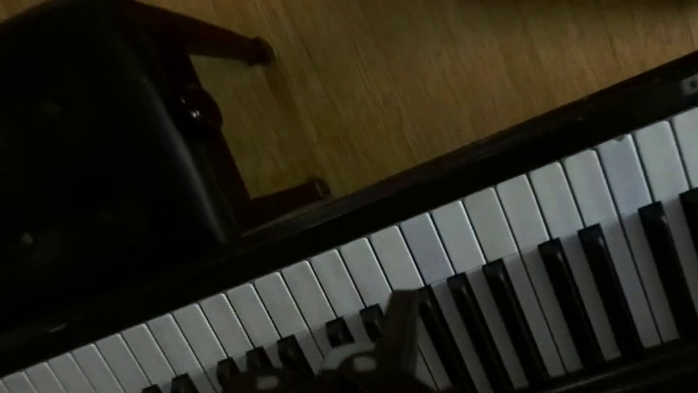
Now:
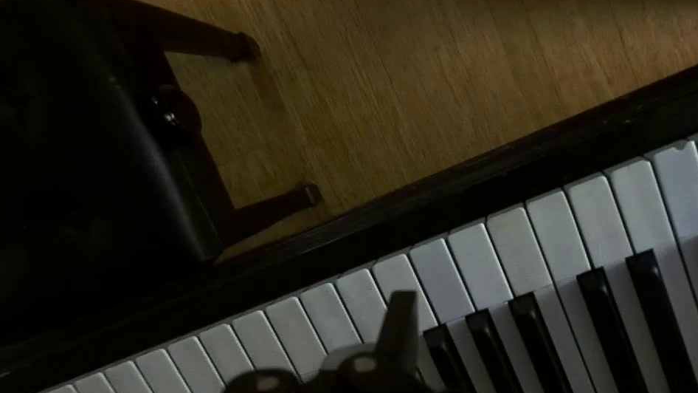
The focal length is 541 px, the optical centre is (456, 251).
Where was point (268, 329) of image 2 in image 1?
[284, 288]
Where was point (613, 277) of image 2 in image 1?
[567, 246]
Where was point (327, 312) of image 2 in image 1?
[332, 274]
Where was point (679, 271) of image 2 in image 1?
[622, 242]
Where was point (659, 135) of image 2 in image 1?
[604, 130]
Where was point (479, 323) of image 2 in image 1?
[457, 284]
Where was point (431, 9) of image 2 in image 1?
[434, 17]
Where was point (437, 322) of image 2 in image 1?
[423, 283]
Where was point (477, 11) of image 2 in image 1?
[477, 19]
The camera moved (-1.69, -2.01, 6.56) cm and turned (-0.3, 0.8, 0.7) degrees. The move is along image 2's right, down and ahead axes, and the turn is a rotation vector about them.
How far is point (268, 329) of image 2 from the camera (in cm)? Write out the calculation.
Same point in image 1: (284, 288)
Lens distortion: small
Without the rotation = (284, 288) rotated by (0.3, -0.8, -0.7) degrees = (276, 287)
Parallax in y = 287 - 329 = -42 px
Pixels from centre = 287 - 251 = 36 px
Depth = (focal length × move down - pixels from centre × move ahead) / parallax = (541 × (-2.01) - 36 × 6.56) / (-42) = (-1087.41 - 236.16) / (-42) = -1323.57 / (-42) = 31.5 cm
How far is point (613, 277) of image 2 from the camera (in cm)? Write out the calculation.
Same point in image 1: (567, 246)
Lens distortion: small
Without the rotation = (567, 246) rotated by (0.3, -0.8, -0.7) degrees = (559, 242)
Parallax in x = 559 - 613 = -54 px
Pixels from centre = 559 - 456 = 103 px
Depth = (focal length × move right - pixels from centre × move ahead) / parallax = (541 × (-1.69) - 103 × 6.56) / (-54) = (-914.29 - 675.68) / (-54) = -1589.97 / (-54) = 29.4 cm
